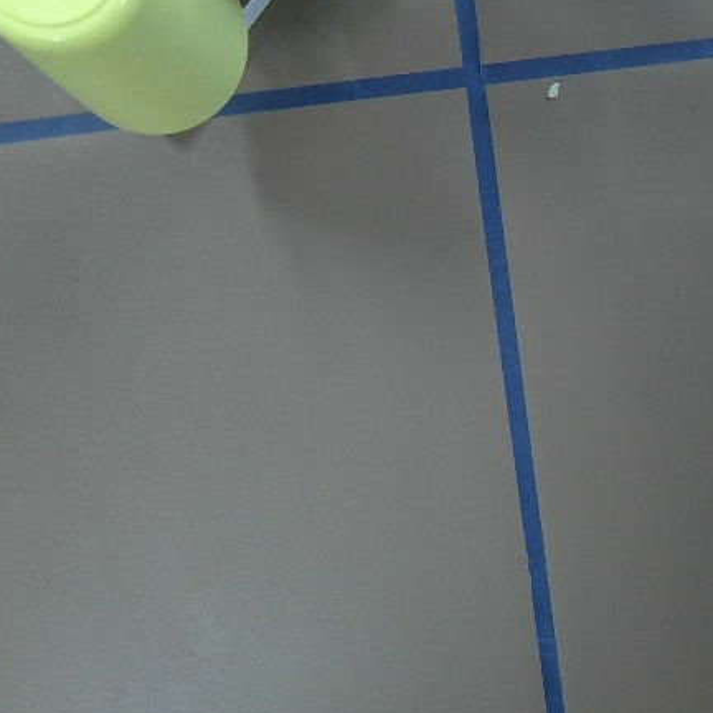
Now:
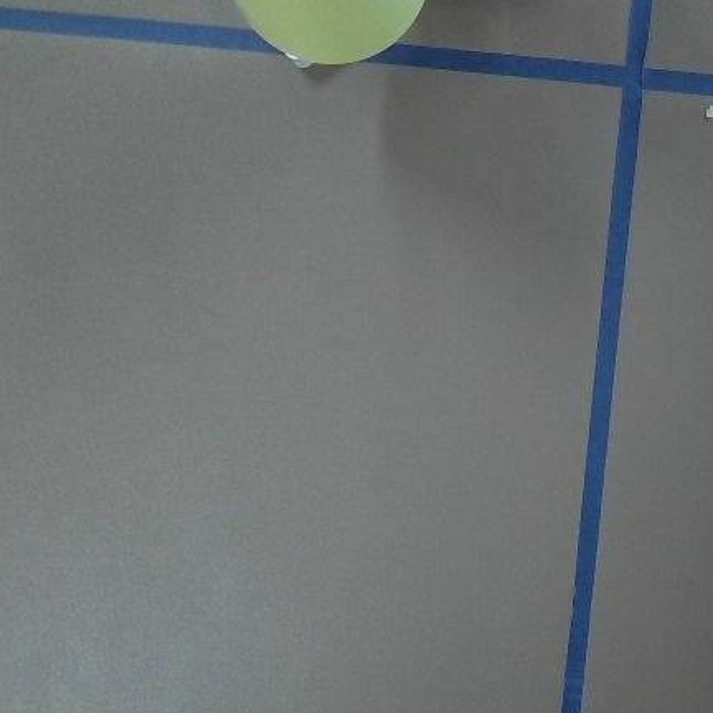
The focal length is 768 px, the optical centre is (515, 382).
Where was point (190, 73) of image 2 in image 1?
[64, 162]
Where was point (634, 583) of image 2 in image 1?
[581, 539]
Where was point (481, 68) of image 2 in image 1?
[331, 98]
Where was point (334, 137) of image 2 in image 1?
[210, 192]
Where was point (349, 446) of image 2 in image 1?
[291, 472]
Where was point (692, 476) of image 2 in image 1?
[612, 430]
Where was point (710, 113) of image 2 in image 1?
[551, 93]
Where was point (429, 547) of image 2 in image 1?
[386, 547]
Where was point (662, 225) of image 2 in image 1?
[531, 206]
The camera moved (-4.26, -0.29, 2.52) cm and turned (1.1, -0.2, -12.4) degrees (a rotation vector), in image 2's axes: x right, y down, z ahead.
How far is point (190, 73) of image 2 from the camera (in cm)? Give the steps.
In image 1: (64, 162)
Lens distortion: small
With the camera's turn undone = (64, 162) rotated by (-1.1, 0.2, 12.4) degrees = (126, 88)
Parallax in x = 126 - 190 = -64 px
Pixels from centre = 126 - 515 = -389 px
Depth = (focal length * move right - pixels from centre * move ahead) / parallax = (768 * (-4.26) - (-389) * 2.52) / (-64) = (-3271.68 - (-980.28)) / (-64) = -2291.4 / (-64) = 35.8 cm
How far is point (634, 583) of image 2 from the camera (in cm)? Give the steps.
In image 1: (581, 539)
Lens distortion: small
With the camera's turn undone = (581, 539) rotated by (-1.1, 0.2, 12.4) degrees = (547, 565)
Parallax in x = 547 - 634 = -87 px
Pixels from centre = 547 - 515 = 32 px
Depth = (focal length * move right - pixels from centre * move ahead) / parallax = (768 * (-4.26) - 32 * 2.52) / (-87) = (-3271.68 - 80.64) / (-87) = -3352.32 / (-87) = 38.5 cm
